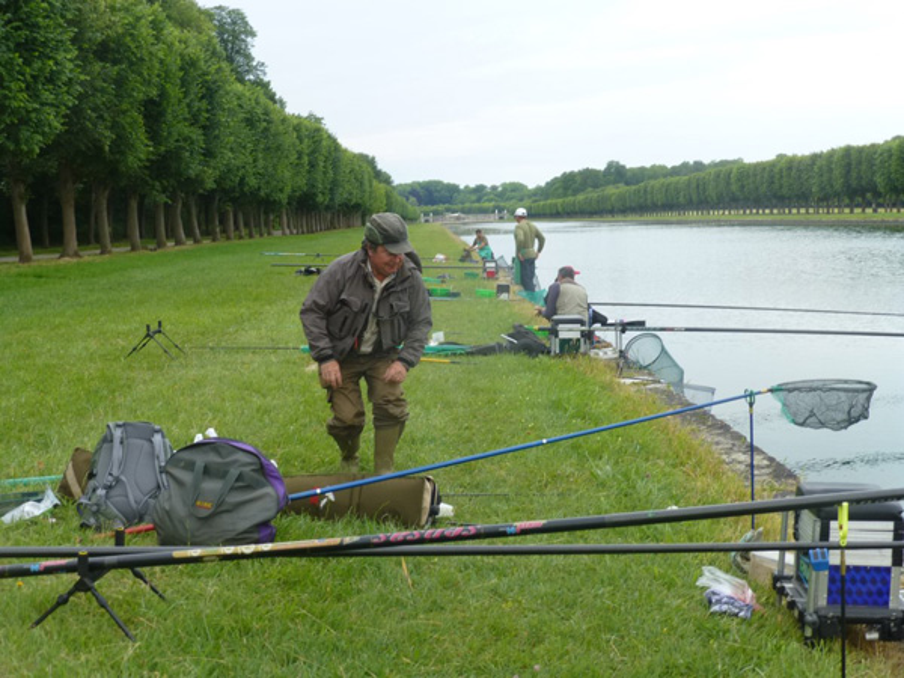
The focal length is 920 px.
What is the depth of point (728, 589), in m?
4.867
